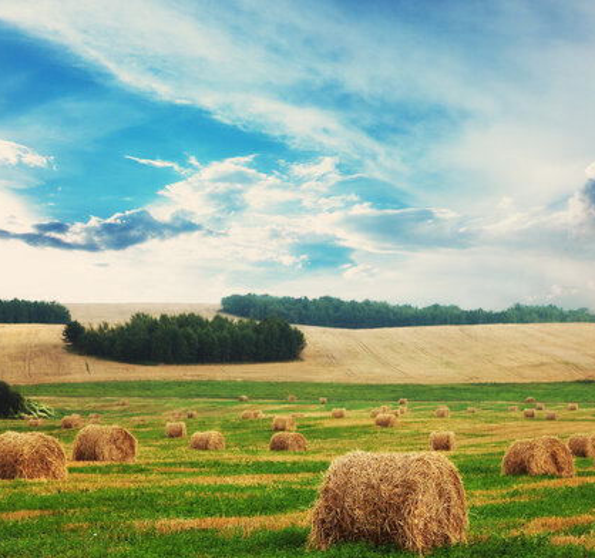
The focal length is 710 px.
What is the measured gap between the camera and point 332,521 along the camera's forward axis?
12104 mm

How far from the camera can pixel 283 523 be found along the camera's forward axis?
1404 cm

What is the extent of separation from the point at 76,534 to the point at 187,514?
2.73m

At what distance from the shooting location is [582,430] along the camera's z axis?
4106cm

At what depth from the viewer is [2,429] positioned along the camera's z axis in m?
43.8

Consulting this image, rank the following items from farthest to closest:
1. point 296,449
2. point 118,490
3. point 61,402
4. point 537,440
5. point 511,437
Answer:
point 61,402, point 511,437, point 296,449, point 537,440, point 118,490

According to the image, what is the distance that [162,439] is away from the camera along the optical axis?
3783cm

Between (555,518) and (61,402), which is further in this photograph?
(61,402)

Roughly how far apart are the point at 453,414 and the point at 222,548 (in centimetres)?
4293

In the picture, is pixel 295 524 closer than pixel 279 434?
Yes

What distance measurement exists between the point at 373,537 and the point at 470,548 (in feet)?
5.37

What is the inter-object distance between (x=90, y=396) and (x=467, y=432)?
4414cm

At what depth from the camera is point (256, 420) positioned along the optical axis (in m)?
48.3

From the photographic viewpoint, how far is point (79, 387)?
77452 millimetres

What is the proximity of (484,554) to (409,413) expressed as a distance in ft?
138

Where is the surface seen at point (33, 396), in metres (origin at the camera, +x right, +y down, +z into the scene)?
(-25.73, 11.53, 69.98)

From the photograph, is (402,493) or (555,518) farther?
(555,518)

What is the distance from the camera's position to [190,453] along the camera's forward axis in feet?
96.6

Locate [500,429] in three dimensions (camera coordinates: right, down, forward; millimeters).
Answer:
(11990, 8898, 41066)

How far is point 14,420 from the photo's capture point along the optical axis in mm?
49667

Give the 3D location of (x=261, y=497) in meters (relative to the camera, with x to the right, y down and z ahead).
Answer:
(-0.88, 5.36, 17.25)

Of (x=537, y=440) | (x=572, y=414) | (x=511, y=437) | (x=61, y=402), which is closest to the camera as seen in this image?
(x=537, y=440)

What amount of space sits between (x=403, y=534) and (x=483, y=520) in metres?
3.37
